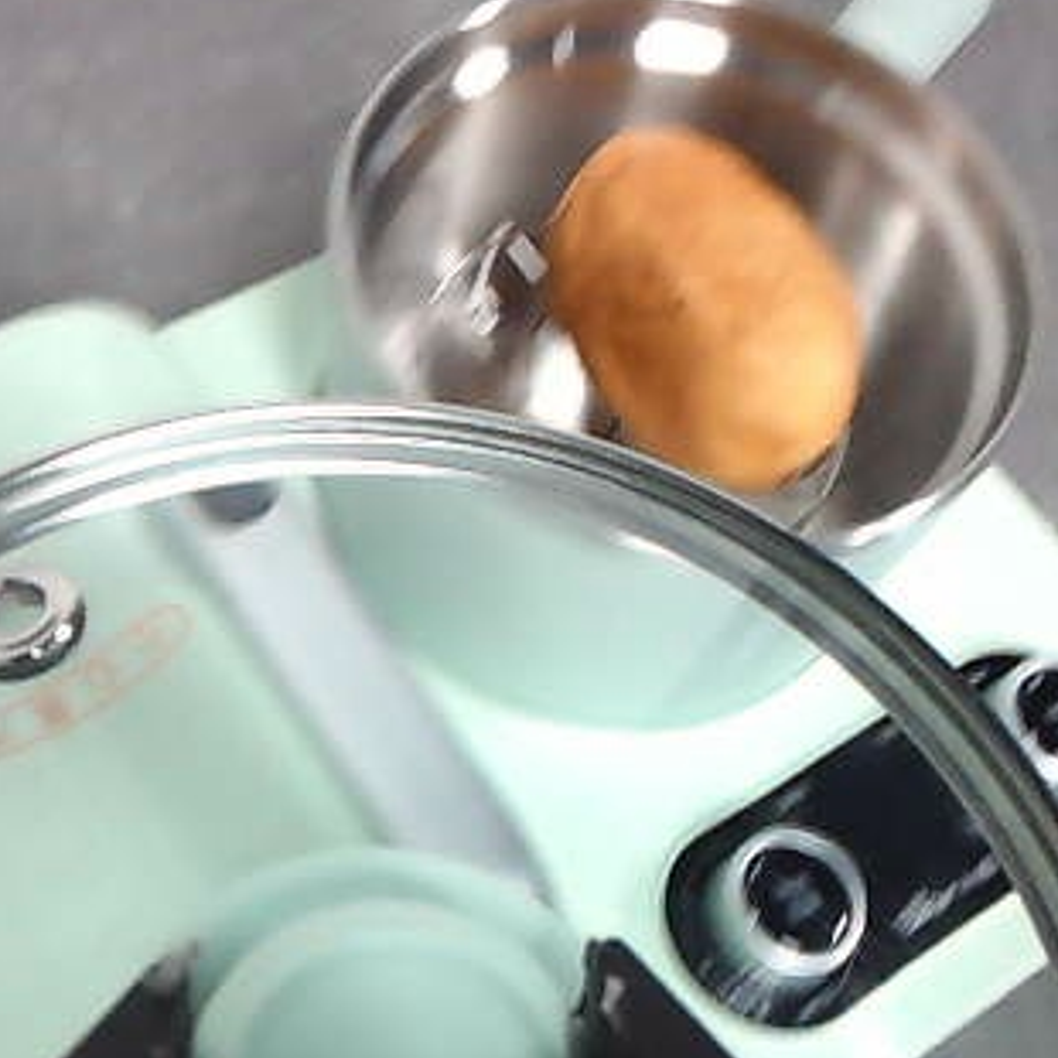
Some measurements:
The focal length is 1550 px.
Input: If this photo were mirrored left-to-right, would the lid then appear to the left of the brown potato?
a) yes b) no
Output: b)
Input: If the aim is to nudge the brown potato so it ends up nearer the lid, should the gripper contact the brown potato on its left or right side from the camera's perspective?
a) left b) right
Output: b)
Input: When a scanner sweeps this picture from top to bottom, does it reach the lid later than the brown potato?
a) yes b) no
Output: a)
